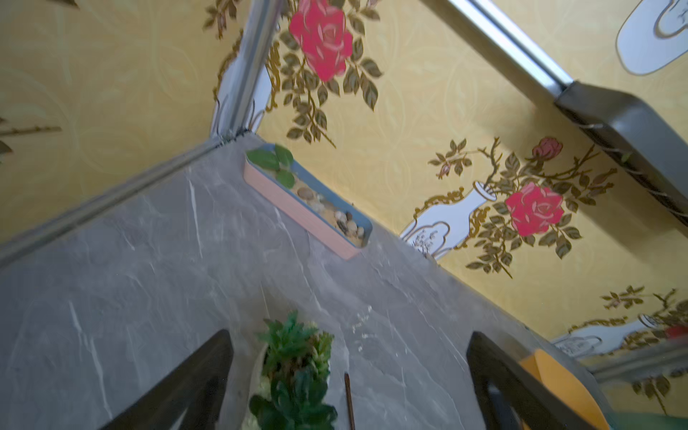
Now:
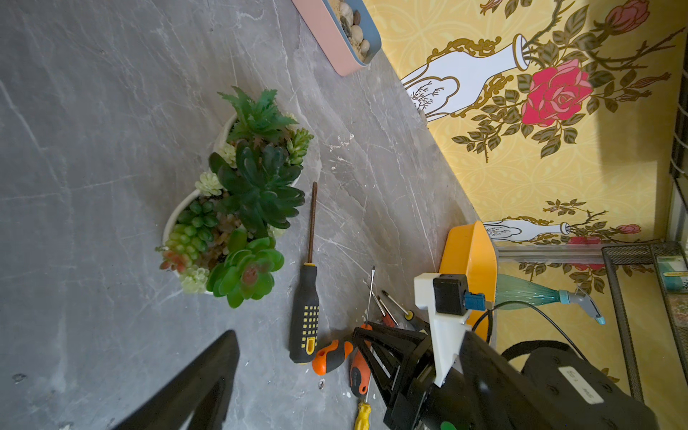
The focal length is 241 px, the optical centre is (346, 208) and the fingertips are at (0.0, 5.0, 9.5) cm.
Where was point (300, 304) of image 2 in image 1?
out of view
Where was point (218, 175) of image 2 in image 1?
[258, 418]
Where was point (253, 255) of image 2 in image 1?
out of view
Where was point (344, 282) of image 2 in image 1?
out of view
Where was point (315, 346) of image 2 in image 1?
out of view
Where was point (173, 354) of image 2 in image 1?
out of view
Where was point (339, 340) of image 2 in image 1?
out of view
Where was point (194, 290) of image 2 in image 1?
out of view
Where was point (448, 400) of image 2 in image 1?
out of view
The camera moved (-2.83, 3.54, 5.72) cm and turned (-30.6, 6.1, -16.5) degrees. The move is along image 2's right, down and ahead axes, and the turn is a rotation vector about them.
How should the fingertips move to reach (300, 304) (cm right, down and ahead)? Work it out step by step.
In image 1: out of view, so can't triangulate
Depth ~ 25.9 cm
Right of the camera ~ -4.9 cm
Down from the camera ~ 9.7 cm
Offset = (right, down, depth) - fingertips = (-4.9, 9.7, 25.9) - (0.0, 5.0, 9.5) = (-4.9, 4.7, 16.4) cm
Would the fingertips close on that exact spot? no
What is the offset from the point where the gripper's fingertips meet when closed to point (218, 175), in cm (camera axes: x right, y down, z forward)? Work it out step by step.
In image 1: (258, 418)
Lens distortion: small, but non-square pixels can throw off triangulation
Depth ~ 16.7 cm
Right of the camera = (x - centre x) * depth / focal length = (218 - 346) * 16.7 / 241 = -8.9 cm
Down from the camera = (y - centre y) * depth / focal length = (175 - 208) * 16.7 / 241 = -2.3 cm
Offset = (right, down, depth) - fingertips = (-8.9, -2.3, 16.7) - (0.0, 5.0, 9.5) = (-8.9, -7.3, 7.2) cm
Would the fingertips close on that exact spot? no
